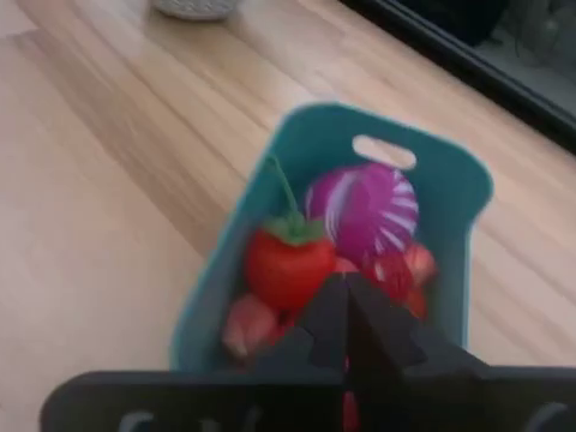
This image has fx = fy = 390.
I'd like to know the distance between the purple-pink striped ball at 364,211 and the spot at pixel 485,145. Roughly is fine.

approx. 17cm

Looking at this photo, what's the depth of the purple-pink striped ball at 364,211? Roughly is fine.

approx. 18cm

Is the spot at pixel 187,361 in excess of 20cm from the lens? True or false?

false

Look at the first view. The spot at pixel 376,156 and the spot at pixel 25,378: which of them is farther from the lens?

the spot at pixel 376,156

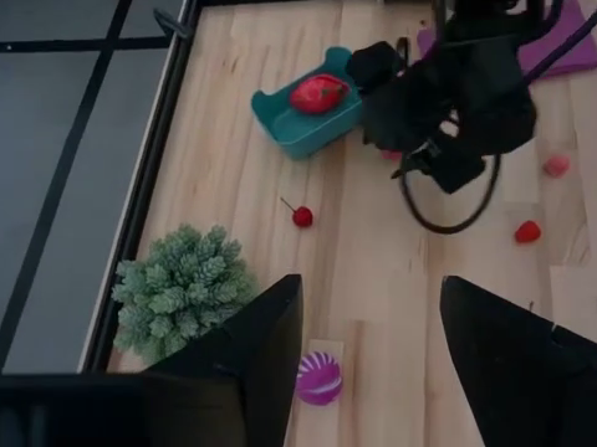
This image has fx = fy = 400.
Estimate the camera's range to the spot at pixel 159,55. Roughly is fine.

approx. 187cm

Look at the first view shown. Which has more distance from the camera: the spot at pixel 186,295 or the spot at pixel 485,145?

the spot at pixel 485,145

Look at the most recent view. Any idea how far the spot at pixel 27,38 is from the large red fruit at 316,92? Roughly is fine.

approx. 219cm

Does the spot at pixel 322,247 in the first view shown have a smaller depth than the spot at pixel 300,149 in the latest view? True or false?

true

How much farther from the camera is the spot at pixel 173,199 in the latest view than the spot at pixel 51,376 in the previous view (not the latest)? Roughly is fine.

42cm

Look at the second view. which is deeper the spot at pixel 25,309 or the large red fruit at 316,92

the spot at pixel 25,309

